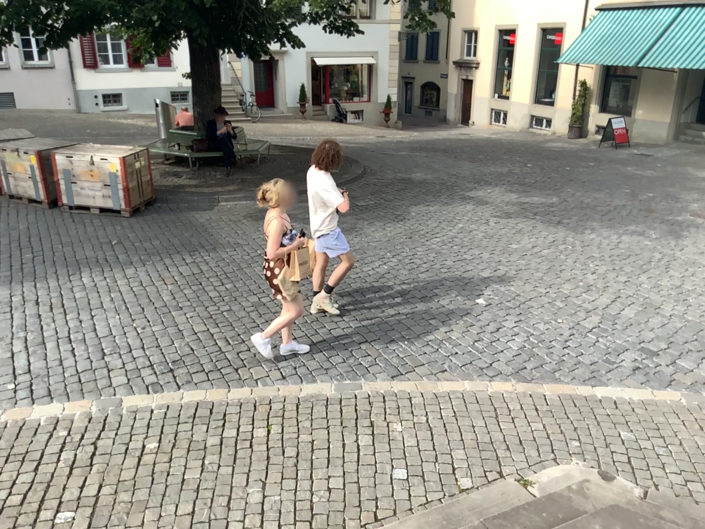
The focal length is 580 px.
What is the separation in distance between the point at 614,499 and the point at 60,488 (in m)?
3.40

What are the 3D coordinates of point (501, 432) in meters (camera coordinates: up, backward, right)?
(-1.27, -4.40, 1.17)

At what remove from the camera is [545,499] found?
3.43 metres

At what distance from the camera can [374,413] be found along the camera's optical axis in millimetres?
4539

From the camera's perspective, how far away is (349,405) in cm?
467

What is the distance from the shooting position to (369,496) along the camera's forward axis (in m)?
3.66

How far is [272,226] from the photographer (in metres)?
4.97

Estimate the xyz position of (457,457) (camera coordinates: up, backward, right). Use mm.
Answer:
(-1339, -4051, 769)

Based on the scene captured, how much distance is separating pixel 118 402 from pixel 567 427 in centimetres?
354

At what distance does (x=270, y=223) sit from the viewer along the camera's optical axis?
4.94 m

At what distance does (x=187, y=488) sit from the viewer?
3732 millimetres

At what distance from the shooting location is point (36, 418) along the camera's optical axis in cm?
441

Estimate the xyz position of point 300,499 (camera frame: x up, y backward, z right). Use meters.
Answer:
(-1.47, -3.66, -0.29)

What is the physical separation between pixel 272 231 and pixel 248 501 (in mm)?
2223

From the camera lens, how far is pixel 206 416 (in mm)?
4512
